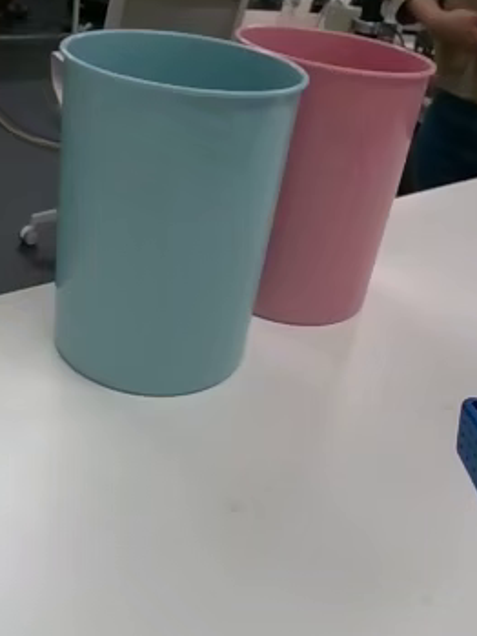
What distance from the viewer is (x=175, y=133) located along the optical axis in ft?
1.182

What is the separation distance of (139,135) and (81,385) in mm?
176

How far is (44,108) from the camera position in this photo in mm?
3356

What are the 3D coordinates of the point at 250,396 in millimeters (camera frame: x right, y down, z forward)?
(7, 51, 487)

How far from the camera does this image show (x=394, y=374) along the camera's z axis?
540mm

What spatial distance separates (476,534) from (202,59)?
343 mm

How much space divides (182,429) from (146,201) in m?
0.146

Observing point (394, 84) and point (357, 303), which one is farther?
point (357, 303)

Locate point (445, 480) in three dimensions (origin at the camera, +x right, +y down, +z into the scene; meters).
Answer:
(0.125, 0.097, 0.456)

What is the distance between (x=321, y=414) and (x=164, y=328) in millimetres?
123

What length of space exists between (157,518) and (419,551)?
0.142 metres

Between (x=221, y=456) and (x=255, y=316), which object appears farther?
(x=255, y=316)

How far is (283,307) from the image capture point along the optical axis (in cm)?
56.7

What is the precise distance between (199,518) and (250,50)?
0.962ft

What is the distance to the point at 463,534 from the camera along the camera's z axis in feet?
1.389

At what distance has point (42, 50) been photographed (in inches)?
168.86

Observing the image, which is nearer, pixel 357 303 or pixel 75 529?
pixel 75 529

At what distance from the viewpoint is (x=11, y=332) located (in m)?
0.497

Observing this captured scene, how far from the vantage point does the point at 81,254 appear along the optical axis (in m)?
0.423

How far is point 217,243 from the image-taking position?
41.2 centimetres

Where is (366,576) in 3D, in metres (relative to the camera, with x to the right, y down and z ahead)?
(0.065, 0.130, 0.386)
